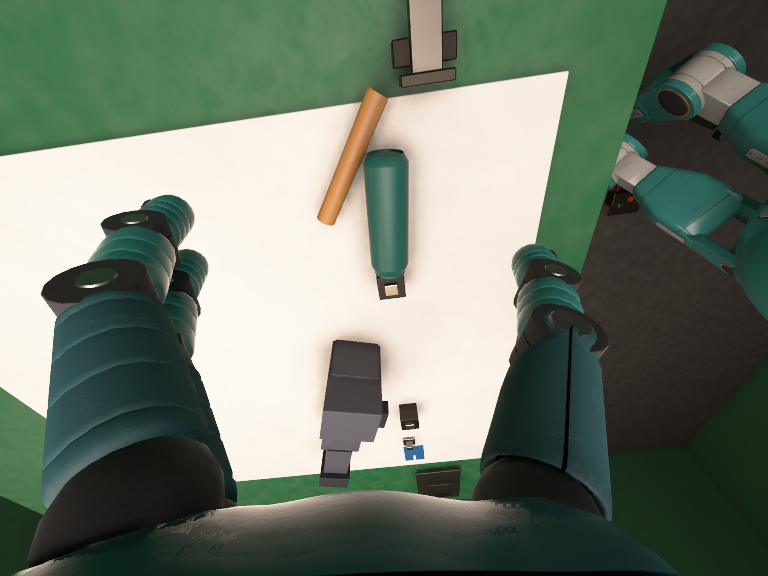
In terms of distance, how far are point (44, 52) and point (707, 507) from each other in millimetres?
3844

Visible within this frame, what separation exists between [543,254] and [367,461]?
98.8 centimetres

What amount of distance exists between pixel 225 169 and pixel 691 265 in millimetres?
2017

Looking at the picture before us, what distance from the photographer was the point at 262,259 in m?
0.495

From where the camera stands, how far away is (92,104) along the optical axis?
0.367m

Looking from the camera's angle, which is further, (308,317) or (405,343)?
(405,343)

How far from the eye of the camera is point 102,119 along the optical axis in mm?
377

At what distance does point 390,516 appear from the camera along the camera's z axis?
3.2 cm

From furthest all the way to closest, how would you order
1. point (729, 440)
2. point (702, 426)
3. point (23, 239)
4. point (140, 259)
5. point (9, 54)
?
point (702, 426) → point (729, 440) → point (23, 239) → point (9, 54) → point (140, 259)

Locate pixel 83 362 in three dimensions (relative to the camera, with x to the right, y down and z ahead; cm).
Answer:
(-4.8, 1.2, 4.7)

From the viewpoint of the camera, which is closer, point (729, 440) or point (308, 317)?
point (308, 317)

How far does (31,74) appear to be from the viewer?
0.348 metres

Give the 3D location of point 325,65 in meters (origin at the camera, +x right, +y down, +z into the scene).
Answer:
(-0.070, -0.267, 0.353)

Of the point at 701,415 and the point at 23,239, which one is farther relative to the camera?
the point at 701,415

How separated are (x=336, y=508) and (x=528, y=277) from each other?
0.334ft

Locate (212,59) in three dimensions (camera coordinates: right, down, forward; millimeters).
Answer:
(-202, -269, 346)

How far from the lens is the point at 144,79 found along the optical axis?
354mm

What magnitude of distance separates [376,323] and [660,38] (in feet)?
4.216

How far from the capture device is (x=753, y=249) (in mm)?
458

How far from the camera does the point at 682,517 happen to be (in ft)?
7.062

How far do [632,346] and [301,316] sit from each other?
81.56 inches

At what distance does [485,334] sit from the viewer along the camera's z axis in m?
0.617

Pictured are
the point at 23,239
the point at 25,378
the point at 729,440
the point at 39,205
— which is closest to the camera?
the point at 39,205
